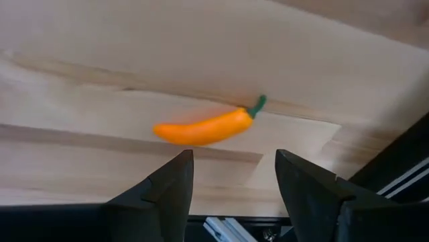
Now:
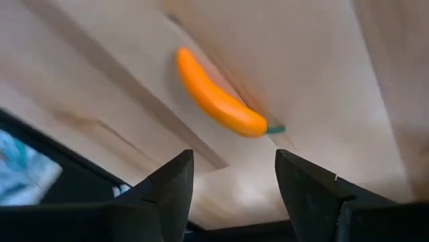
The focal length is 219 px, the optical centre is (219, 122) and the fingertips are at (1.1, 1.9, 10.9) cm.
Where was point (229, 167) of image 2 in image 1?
[263, 156]
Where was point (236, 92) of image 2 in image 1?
[212, 101]
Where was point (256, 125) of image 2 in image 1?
[245, 119]
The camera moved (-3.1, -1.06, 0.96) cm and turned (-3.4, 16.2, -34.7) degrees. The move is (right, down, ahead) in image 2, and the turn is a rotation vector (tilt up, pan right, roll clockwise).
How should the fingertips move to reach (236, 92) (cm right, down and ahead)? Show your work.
Same point in image 1: (212, 101)
Lens distortion: small
Corrected for the turn = (212, 101) rotated by (3.4, -16.2, 34.7) degrees = (170, 68)
Disparity in x = 170 - 236 = -66 px
Pixels from centre = 170 - 219 = -49 px
Depth = (focal length * move right - pixels from centre * move ahead) / disparity = (219 * (-3.1) - (-49) * 0.96) / (-66) = (-678.9 - (-47.04)) / (-66) = -631.86 / (-66) = 9.6 cm
Right of the camera = (x - centre x) * depth / focal length = (236 - 219) * 9.6 / 219 = 0.7 cm
Down from the camera = (y - centre y) * depth / focal length = (92 - 122) * 9.6 / 219 = -1.3 cm
Offset = (right, down, depth) - fingertips = (0.7, -1.3, 9.6) - (1.1, 1.9, 10.9) = (-0.4, -3.2, -1.3) cm
If I closed now, would that point be between the fingertips? no
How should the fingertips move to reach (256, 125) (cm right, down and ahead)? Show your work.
Same point in image 1: (245, 119)
Lens distortion: small
Corrected for the turn = (245, 119) rotated by (3.4, -16.2, 34.7) degrees = (187, 104)
Disparity in x = 187 - 256 = -69 px
Pixels from centre = 187 - 219 = -32 px
Depth = (focal length * move right - pixels from centre * move ahead) / disparity = (219 * (-3.1) - (-32) * 0.96) / (-69) = (-678.9 - (-30.72)) / (-69) = -648.18 / (-69) = 9.4 cm
Right of the camera = (x - centre x) * depth / focal length = (256 - 219) * 9.4 / 219 = 1.6 cm
Down from the camera = (y - centre y) * depth / focal length = (125 - 122) * 9.4 / 219 = 0.1 cm
Offset = (right, down, depth) - fingertips = (1.6, 0.1, 9.4) - (1.1, 1.9, 10.9) = (0.5, -1.8, -1.5) cm
If I closed now, would that point be between the fingertips? no
